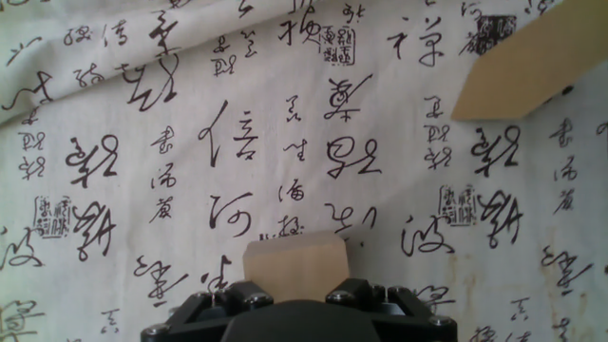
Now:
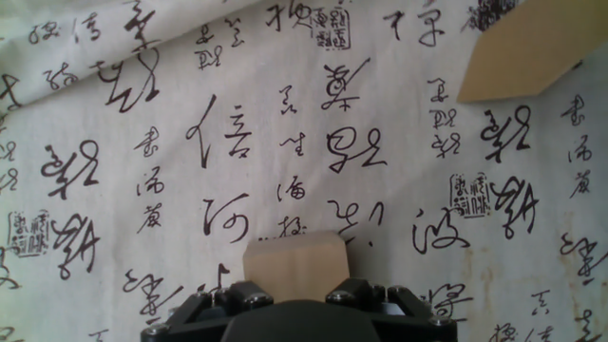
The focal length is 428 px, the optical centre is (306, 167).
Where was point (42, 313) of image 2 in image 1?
[60, 290]
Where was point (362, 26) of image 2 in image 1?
[366, 43]
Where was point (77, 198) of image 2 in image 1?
[97, 187]
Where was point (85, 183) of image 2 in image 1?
[104, 174]
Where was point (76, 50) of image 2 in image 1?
[104, 53]
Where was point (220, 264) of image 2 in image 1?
[223, 256]
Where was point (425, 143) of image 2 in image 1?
[418, 155]
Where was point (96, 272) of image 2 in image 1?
[111, 255]
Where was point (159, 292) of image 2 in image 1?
[166, 278]
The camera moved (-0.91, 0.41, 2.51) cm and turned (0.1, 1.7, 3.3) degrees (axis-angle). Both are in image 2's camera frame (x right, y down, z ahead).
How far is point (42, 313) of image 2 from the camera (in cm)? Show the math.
Same point in image 1: (60, 290)
Lens distortion: small
With the camera's turn undone = (60, 290) rotated by (-0.1, -1.7, -3.3) degrees = (50, 308)
Disparity in x = 50 − 42 = 8 px, too small to triangulate
Estimated depth ≈ 28.6 cm
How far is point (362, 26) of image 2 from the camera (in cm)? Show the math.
Same point in image 1: (366, 43)
Lens distortion: small
With the camera's turn undone = (366, 43) rotated by (-0.1, -1.7, -3.3) degrees = (346, 41)
Disparity in x = 346 − 362 = -16 px
Pixels from centre = 346 − 306 = 40 px
Depth = (focal length × move right − pixels from centre × move ahead) ÷ disparity = (428 × (-0.91) − 40 × 2.51) ÷ (-16) = (-389.48 − 100.4) ÷ (-16) = -489.88 ÷ (-16) = 30.6 cm
